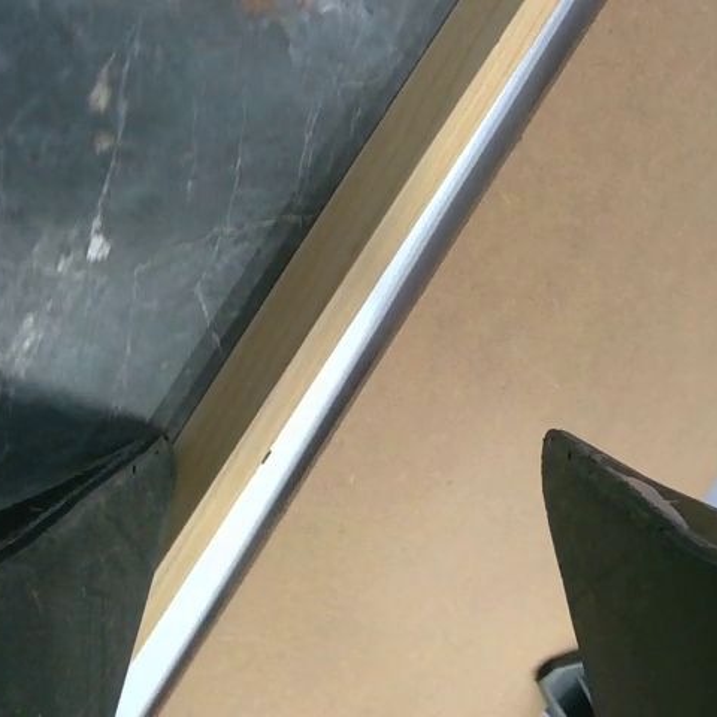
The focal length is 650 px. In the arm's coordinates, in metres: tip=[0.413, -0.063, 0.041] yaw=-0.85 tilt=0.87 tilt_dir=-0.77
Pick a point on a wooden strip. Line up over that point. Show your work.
Wooden strip: at (487, 33)
Where the gripper would land: (297, 404)
Gap right in the picture: about 0.072 m
Gap up in the picture: about 0.066 m
Picture right, in the arm's axes = (cos(yaw), sin(yaw)) = (cos(-0.85), sin(-0.85)) = (0.660, -0.751)
Picture up, in the arm's axes = (-sin(yaw), cos(yaw)) = (0.751, 0.660)
Move = gap right * picture right + gap up * picture up = 0.072 * (0.660, -0.751) + 0.066 * (0.751, 0.660) = (0.097, -0.011) m
New position = tip + move = (0.413, -0.063) + (0.097, -0.011) = (0.510, -0.074) m
Distance to move = sqrt(0.097^2 + (-0.011)^2) = 0.098 m
Lined up before moving (within 0.02 m)? 0.098 >= 0.02, so no
